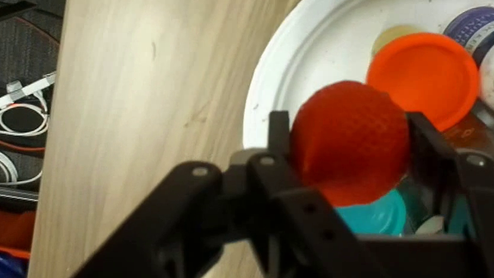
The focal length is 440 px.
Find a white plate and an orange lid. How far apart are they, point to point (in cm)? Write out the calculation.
White plate: at (320, 46), depth ≈ 25.5 cm
Orange lid: at (423, 79), depth ≈ 20.9 cm
Difference in the image plane ≈ 4.8 cm
Depth difference = 25.5 − 20.9 = 4.6 cm
Distance = √(difference in the image plane² + depth difference²) = √(4.8² + 4.6²) = 6.6 cm
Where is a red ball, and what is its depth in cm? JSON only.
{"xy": [346, 154], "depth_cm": 14.5}
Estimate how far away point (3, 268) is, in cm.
120.2
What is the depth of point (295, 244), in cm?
8.7
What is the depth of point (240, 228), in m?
0.118
